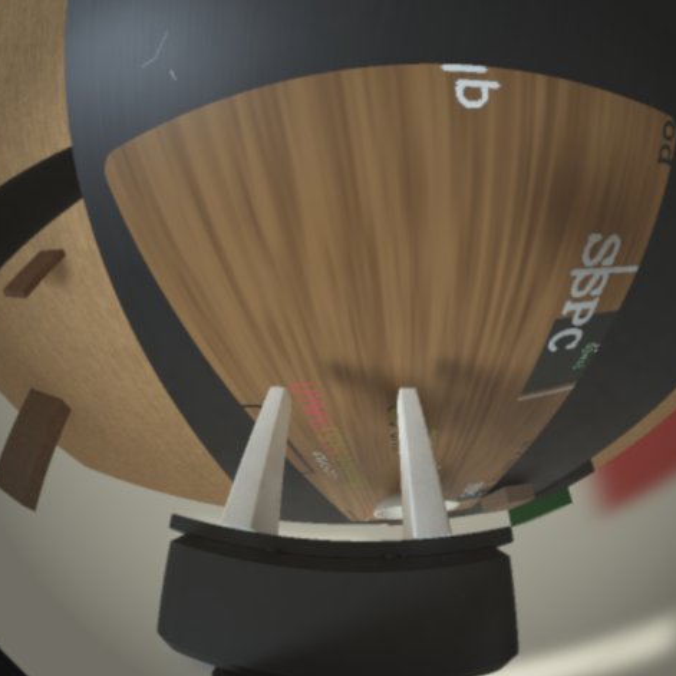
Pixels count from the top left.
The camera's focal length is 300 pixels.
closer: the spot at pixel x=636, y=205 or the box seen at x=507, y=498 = spot at pixel x=636, y=205
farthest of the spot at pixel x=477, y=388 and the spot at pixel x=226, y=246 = spot at pixel x=477, y=388
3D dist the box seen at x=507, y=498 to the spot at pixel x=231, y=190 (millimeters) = 486
